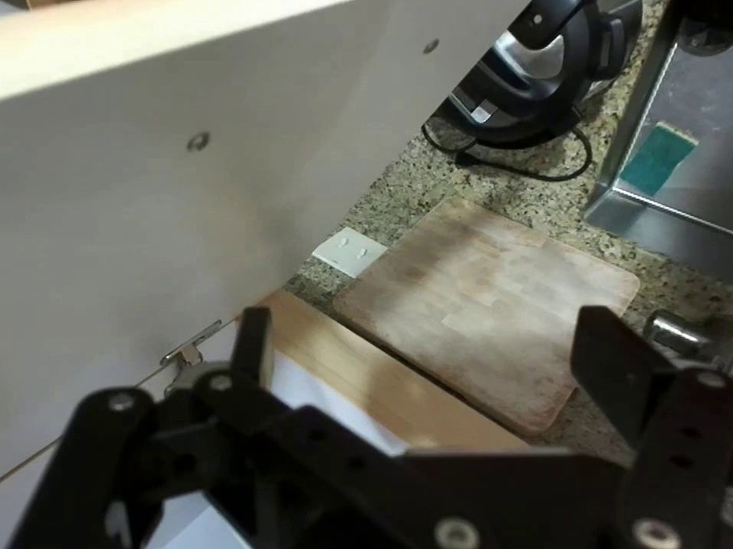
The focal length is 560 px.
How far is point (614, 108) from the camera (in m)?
0.846
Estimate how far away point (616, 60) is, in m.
0.647
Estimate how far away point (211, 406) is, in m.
0.107
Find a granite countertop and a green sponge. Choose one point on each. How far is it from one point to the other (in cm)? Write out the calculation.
Granite countertop: pixel (566, 210), depth: about 97.8 cm
Green sponge: pixel (658, 159), depth: about 97.5 cm
Difference across the image: about 18.1 cm
Depth difference = 97.8 - 97.5 = 0.3 cm
Straight-line distance = sqrt(difference across the image^2 + depth difference^2) = sqrt(18.1^2 + 0.3^2) = 18.1 cm
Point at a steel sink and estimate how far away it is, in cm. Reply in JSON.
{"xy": [723, 100], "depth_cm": 87.5}
